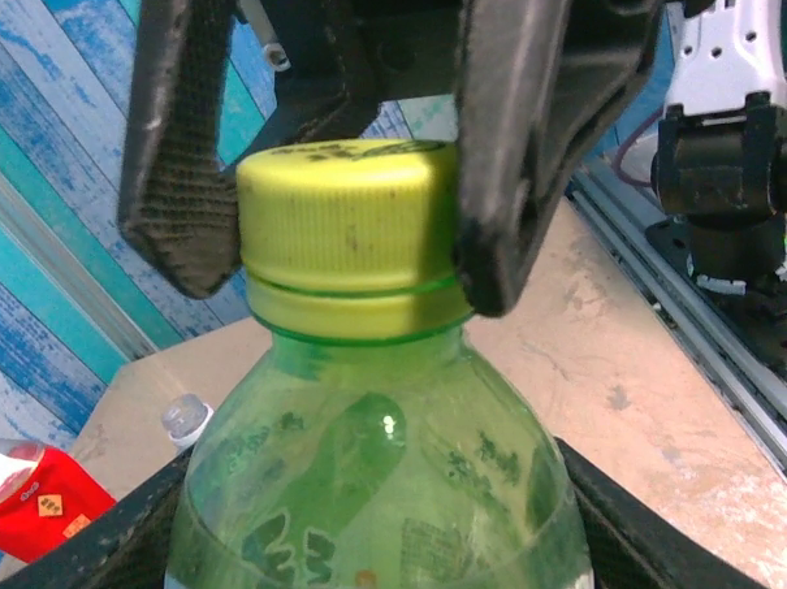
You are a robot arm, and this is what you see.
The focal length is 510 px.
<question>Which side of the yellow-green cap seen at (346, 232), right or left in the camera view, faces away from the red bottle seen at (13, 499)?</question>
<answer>Right.</answer>
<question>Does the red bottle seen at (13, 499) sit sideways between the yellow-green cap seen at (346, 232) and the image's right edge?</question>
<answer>No.</answer>
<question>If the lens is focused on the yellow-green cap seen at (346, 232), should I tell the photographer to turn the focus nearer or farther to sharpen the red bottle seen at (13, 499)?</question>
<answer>Farther.</answer>
